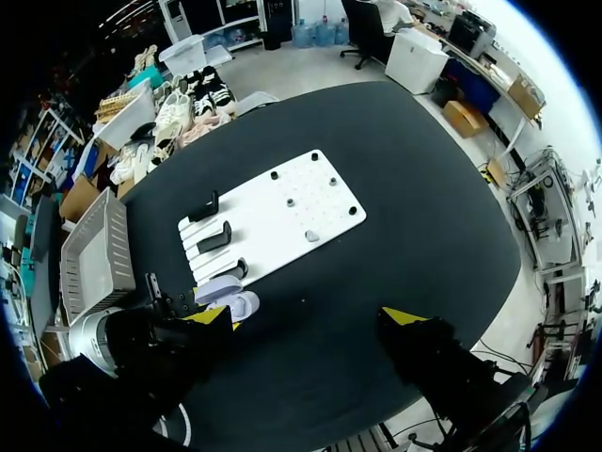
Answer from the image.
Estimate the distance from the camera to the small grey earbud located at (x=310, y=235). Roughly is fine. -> about 27 centimeters
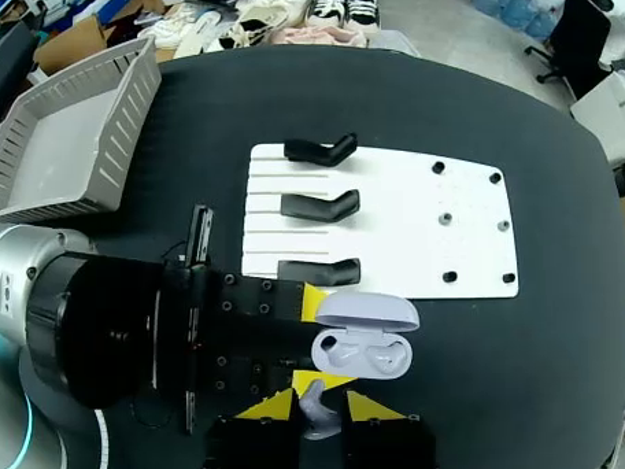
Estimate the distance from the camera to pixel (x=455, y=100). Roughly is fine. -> about 34 centimeters
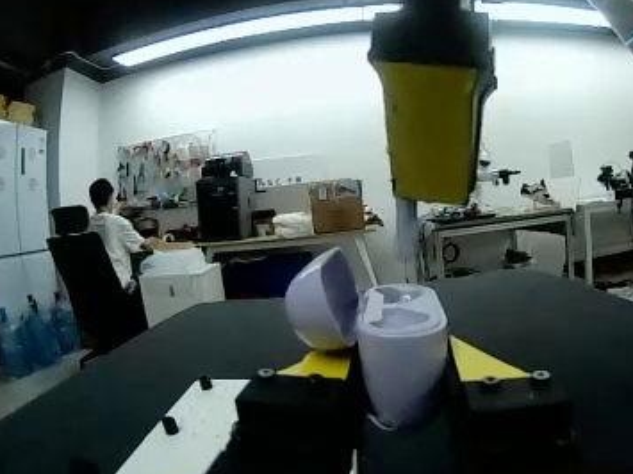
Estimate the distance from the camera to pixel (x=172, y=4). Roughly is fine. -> about 297 centimeters
